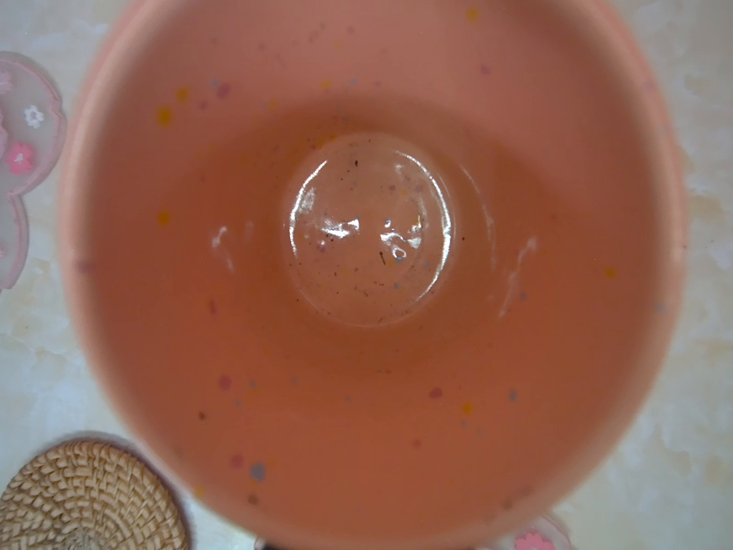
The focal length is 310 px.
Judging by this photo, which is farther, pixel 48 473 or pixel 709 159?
pixel 48 473

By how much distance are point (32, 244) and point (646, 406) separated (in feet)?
1.020

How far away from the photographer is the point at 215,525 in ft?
0.534

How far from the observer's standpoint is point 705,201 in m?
0.135

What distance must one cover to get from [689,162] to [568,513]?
159 mm

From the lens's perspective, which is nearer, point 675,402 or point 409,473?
point 409,473

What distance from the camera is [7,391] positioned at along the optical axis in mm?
167

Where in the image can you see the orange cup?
[367, 285]

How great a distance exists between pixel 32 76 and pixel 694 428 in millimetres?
357

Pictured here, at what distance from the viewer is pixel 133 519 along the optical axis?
161 millimetres

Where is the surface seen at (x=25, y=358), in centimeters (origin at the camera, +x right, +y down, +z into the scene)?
(-18.2, 4.1, 16.5)

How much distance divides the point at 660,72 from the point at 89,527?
34.3 cm

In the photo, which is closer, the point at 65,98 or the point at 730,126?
the point at 730,126

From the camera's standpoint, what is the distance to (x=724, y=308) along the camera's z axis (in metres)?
0.138

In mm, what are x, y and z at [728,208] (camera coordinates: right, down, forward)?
(159, -27, 135)

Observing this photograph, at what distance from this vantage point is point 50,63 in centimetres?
15.3

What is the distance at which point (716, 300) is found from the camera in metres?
0.138

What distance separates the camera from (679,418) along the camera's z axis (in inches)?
5.61
